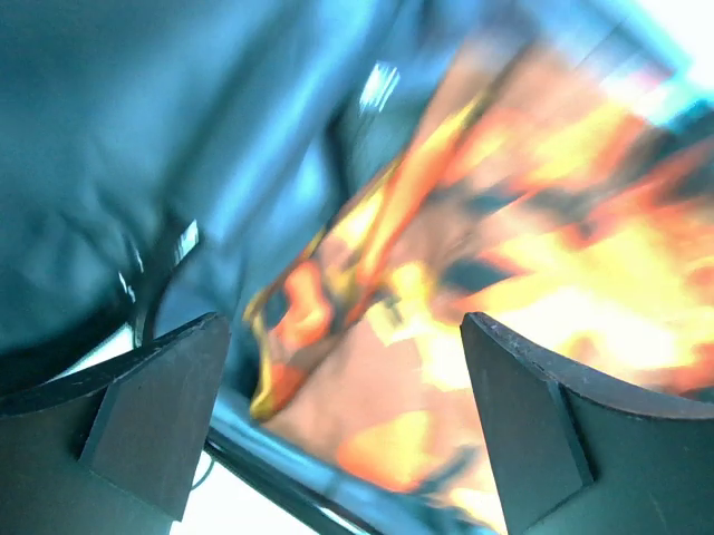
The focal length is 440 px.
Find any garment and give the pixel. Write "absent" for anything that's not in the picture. (536, 256)
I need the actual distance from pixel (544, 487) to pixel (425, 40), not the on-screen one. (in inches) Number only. 10.4
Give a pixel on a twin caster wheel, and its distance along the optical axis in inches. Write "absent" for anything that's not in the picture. absent
